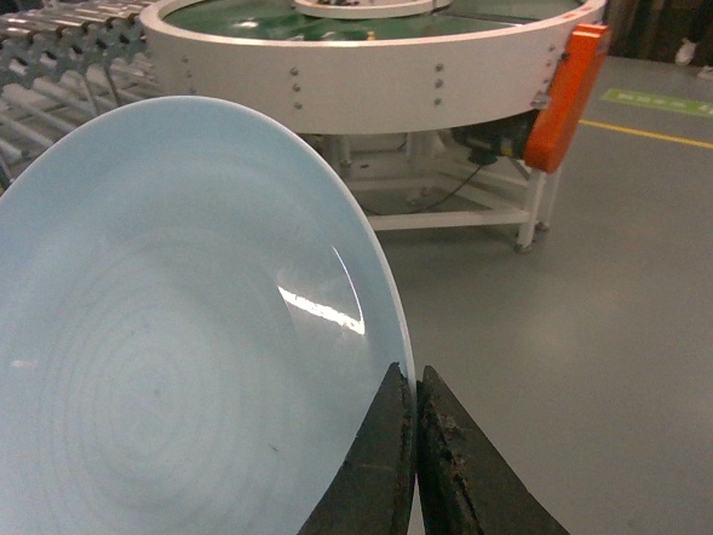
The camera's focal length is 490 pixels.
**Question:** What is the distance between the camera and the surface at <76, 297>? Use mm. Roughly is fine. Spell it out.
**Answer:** One hundred fifty-nine millimetres.

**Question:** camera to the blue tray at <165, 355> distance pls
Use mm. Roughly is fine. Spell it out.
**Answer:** One hundred forty-five millimetres.

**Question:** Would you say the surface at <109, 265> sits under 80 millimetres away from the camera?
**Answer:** No.

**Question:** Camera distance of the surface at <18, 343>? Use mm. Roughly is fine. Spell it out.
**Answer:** One hundred sixty-two millimetres.

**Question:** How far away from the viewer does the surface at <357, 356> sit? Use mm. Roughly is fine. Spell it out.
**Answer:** One hundred sixteen millimetres.

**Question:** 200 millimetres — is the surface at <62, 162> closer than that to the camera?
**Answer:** Yes.

